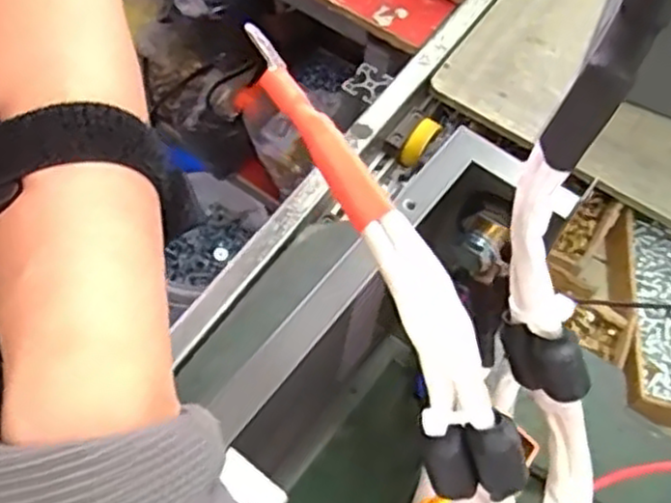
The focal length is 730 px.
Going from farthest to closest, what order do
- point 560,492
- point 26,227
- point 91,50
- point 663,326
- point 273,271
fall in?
point 663,326 → point 273,271 → point 560,492 → point 91,50 → point 26,227

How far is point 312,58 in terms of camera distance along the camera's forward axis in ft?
3.777

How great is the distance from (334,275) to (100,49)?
120 millimetres

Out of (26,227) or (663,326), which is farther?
(663,326)

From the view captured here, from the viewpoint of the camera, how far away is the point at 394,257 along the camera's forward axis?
207mm

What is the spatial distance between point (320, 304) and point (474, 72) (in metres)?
0.471

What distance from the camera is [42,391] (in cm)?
17.2

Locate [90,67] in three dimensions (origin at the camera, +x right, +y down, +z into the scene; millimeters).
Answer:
(-83, -62, 241)

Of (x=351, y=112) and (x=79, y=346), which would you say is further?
(x=351, y=112)

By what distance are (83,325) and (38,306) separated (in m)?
0.013

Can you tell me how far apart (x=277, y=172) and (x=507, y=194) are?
72.8cm

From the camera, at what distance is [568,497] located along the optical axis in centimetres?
28.2

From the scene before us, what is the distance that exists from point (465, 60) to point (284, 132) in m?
0.289

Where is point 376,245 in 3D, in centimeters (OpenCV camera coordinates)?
(1.1, -0.2, 20.9)

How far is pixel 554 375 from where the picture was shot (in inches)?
9.42

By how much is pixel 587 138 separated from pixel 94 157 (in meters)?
0.135

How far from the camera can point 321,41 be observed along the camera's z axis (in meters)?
1.121

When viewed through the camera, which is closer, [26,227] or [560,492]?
[26,227]

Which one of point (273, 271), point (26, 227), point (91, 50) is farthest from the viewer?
point (273, 271)

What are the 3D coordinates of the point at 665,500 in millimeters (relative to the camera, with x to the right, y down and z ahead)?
(213, 160, 495)

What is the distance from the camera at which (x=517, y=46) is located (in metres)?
0.713

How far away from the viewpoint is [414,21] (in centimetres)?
74.4

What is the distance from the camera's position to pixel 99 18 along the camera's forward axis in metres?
0.243
